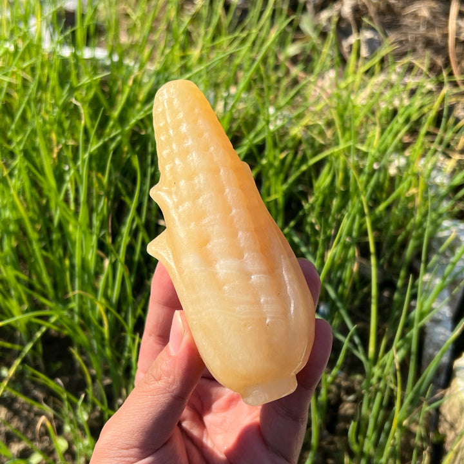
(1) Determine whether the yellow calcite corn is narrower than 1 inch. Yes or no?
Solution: no
